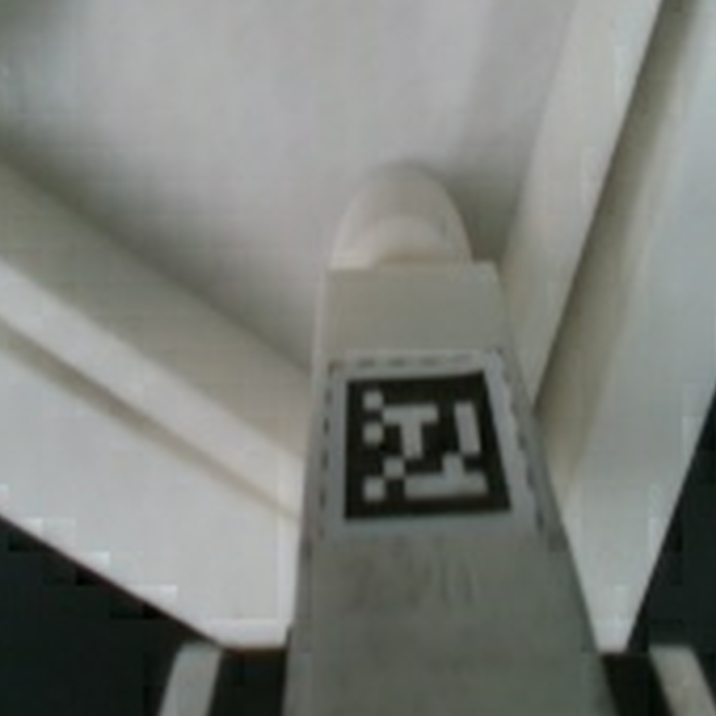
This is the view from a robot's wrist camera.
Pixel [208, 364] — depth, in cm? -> 14.4 cm
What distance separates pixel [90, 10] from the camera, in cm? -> 14.4 cm
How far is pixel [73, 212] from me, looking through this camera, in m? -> 0.153 m
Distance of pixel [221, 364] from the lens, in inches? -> 5.7 in
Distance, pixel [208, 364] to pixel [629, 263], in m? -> 0.086 m
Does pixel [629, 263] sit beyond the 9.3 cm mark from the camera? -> yes
